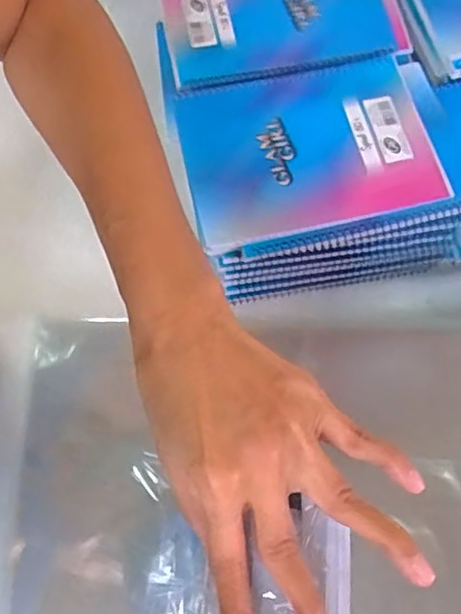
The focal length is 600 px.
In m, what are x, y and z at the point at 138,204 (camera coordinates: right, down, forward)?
(-0.046, -0.051, 0.297)

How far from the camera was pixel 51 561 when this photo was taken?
0.460 meters

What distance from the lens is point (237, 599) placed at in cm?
26.3

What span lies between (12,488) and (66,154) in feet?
0.950

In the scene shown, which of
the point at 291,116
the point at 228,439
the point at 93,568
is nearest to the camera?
the point at 228,439

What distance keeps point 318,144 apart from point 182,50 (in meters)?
0.159

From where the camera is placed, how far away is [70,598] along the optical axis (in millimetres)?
451

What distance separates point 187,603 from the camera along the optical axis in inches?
17.70

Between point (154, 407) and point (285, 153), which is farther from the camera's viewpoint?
point (285, 153)

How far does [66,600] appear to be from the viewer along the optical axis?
0.450 metres

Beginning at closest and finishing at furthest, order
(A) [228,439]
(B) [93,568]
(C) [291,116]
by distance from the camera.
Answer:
(A) [228,439] < (B) [93,568] < (C) [291,116]

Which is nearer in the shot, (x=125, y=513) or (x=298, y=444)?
(x=298, y=444)

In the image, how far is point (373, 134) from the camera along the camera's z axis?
510 mm

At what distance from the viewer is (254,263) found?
1.606 feet

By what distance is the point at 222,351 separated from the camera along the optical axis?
11.08 inches

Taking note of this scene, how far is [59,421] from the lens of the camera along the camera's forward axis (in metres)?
0.491

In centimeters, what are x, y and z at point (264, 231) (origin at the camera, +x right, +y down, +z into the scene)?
(2.6, -5.9, 47.6)

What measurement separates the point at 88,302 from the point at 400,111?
1.029ft

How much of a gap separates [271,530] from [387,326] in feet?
0.980

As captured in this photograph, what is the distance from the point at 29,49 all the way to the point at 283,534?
0.293m

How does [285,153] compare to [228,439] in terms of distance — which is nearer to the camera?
[228,439]

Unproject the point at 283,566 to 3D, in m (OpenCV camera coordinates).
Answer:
(0.024, 0.116, 0.266)

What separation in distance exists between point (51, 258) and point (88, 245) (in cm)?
3.9
